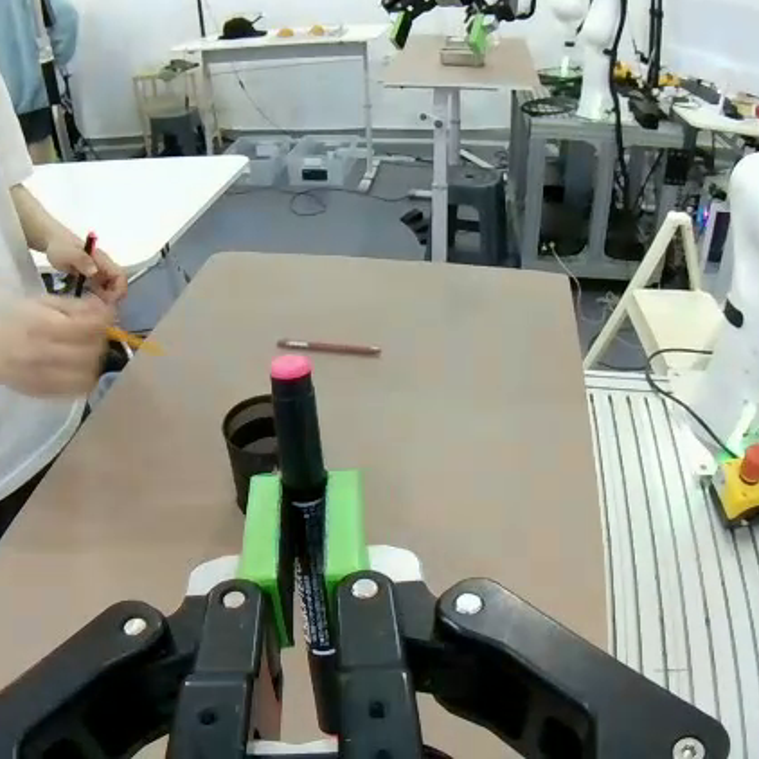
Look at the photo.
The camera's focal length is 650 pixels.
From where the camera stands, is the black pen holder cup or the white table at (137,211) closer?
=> The black pen holder cup.
